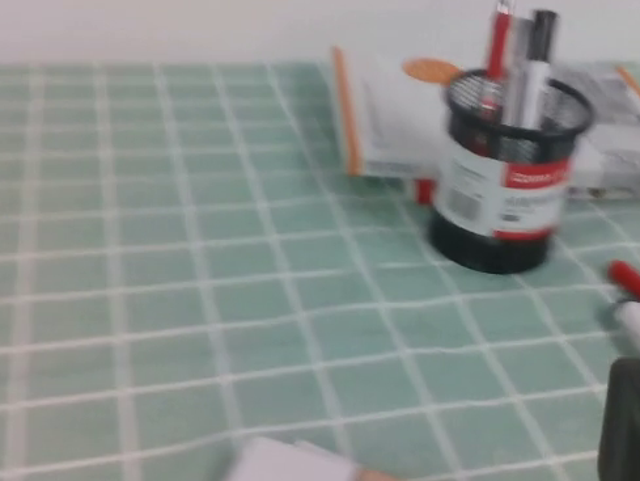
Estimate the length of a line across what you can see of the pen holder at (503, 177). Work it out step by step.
Real size ≈ 7.5 cm
Edges: (442, 166), (566, 182)
Size in the image = √((566 - 442)² + (182 - 166)²) = 125 px
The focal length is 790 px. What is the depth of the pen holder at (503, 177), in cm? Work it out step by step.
Depth = focal length · real size / size in the image = 790 · 7.5 / 125 = 47.4 cm
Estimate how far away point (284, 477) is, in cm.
33.7
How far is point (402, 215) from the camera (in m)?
0.55
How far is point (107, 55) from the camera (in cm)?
69.8
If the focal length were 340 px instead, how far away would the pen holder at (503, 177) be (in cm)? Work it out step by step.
Depth = focal length · real size / size in the image = 340 · 7.5 / 125 = 20.4 cm
